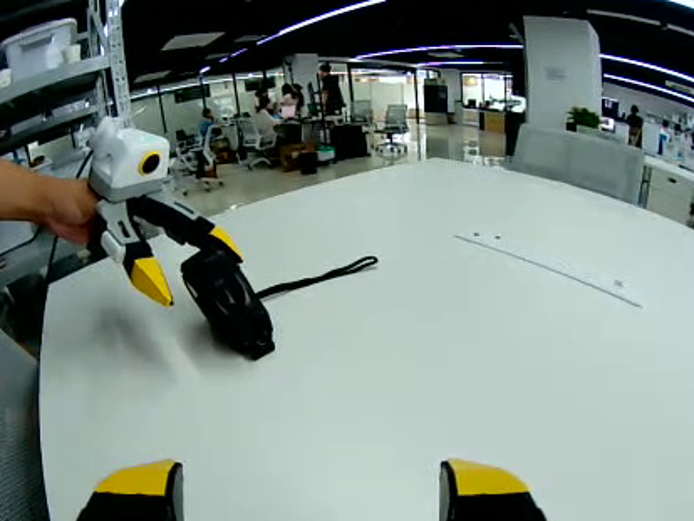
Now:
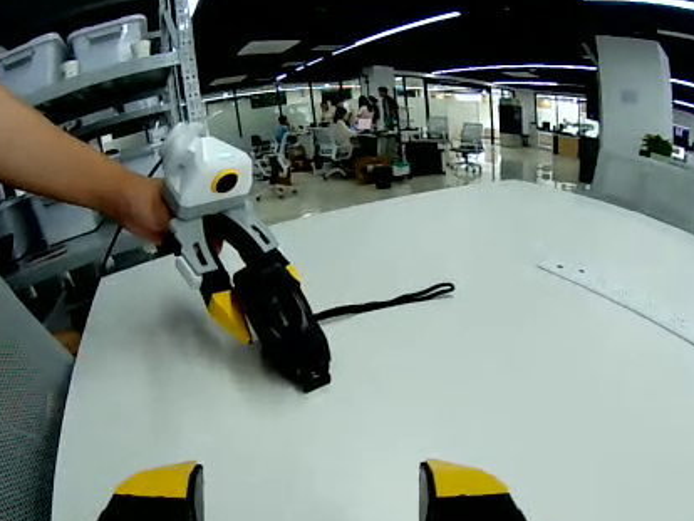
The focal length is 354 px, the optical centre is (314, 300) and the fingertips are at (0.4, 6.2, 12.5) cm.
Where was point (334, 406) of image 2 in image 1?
[281, 371]
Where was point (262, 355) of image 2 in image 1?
[211, 333]
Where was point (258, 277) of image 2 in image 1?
[203, 263]
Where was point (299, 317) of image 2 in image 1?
[242, 295]
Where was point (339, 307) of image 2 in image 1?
[274, 285]
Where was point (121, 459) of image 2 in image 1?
[98, 456]
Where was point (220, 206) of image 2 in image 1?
[145, 189]
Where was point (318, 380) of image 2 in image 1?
[263, 348]
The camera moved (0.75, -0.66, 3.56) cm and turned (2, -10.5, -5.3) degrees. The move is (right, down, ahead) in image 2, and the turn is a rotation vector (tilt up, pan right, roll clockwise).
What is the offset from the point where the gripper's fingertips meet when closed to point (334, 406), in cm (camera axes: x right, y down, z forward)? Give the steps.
Match in image 1: (281, 371)
Lens distortion: too large to triangulate
Depth by eye ≈ 25.2 cm
Right of the camera ≈ 1.5 cm
Down from the camera ≈ 7.8 cm
Offset = (right, down, depth) − fingertips = (1.5, 7.8, 25.2) − (0.4, 6.2, 12.5) = (1.1, 1.6, 12.7) cm
Between the fingers? no
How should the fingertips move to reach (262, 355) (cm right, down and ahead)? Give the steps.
Match in image 1: (211, 333)
Lens distortion: too large to triangulate
Depth by eye ≈ 31.9 cm
Right of the camera ≈ -4.8 cm
Down from the camera ≈ 5.1 cm
Offset = (right, down, depth) − fingertips = (-4.8, 5.1, 31.9) − (0.4, 6.2, 12.5) = (-5.2, -1.1, 19.4) cm
Between the fingers? no
